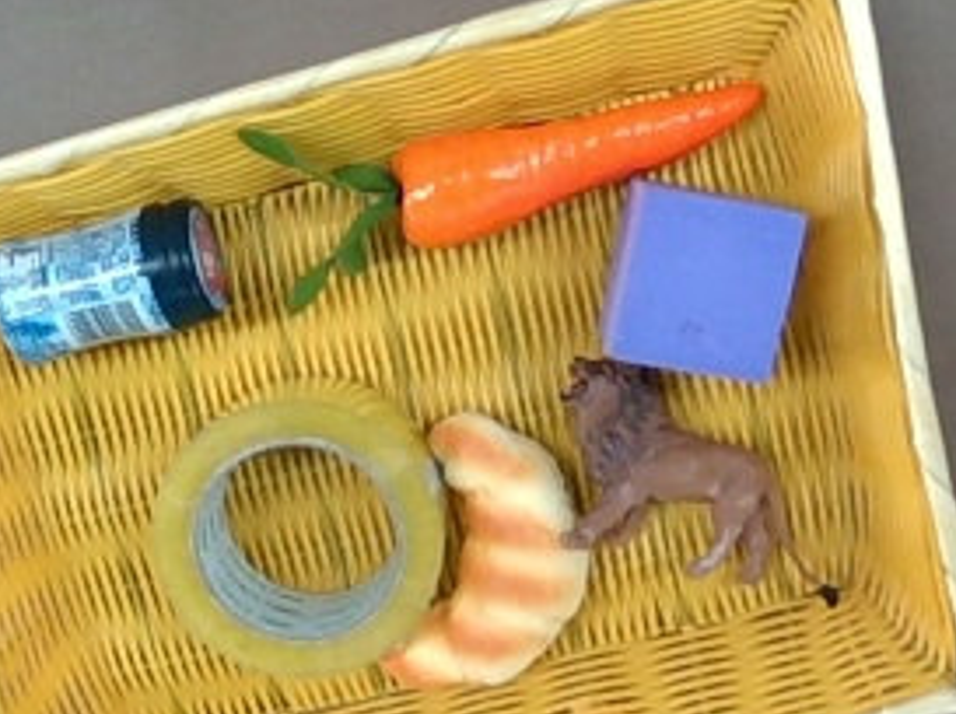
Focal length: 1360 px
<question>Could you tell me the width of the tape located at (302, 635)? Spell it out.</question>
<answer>Eleven centimetres</answer>
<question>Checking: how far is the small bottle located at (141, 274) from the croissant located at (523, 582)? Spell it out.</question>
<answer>Nineteen centimetres</answer>
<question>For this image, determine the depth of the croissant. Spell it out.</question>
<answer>Fifty-three centimetres</answer>
